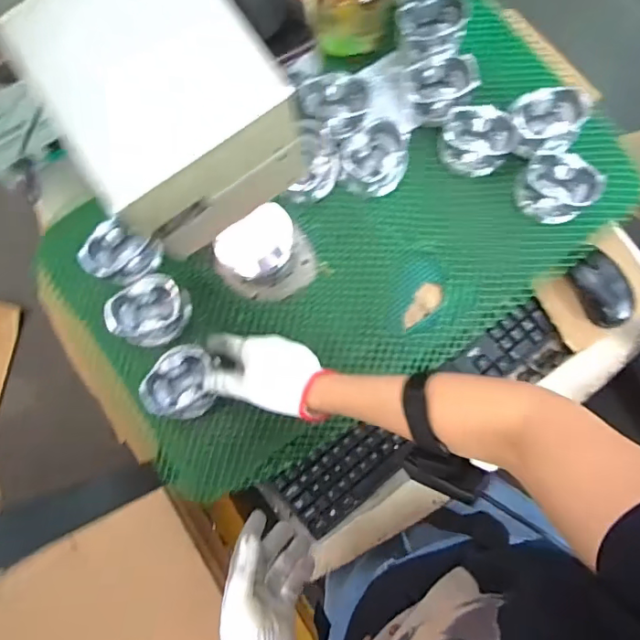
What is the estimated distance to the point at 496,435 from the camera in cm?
37.4

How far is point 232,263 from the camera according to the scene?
55.0 centimetres

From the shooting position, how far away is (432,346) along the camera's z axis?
0.613m

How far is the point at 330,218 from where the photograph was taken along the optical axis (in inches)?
24.92

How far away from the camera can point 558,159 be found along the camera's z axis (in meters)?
0.584

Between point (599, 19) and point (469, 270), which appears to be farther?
point (599, 19)

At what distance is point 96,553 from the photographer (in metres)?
0.973

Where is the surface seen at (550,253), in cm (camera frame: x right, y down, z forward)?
(28.5, -8.2, 62.7)

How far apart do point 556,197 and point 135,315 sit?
0.504 meters

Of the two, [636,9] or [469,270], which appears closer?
[469,270]

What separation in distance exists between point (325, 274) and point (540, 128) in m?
0.309

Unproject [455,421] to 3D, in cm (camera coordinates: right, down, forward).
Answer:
(10.5, 7.8, 39.3)

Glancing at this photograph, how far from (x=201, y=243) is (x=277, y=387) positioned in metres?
0.220

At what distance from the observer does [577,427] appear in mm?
335

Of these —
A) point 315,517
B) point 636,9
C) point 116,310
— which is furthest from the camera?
point 636,9

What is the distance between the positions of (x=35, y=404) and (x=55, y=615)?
0.665 metres

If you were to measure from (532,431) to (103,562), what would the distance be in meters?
0.929

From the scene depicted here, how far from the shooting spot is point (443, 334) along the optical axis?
24.16 inches

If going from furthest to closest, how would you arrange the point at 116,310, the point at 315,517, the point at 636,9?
1. the point at 636,9
2. the point at 315,517
3. the point at 116,310

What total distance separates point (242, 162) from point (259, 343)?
0.977 ft

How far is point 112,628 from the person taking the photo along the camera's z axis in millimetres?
1008

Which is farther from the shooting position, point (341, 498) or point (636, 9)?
point (636, 9)

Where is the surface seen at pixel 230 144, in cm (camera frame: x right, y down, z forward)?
(-4.1, -8.2, 23.6)
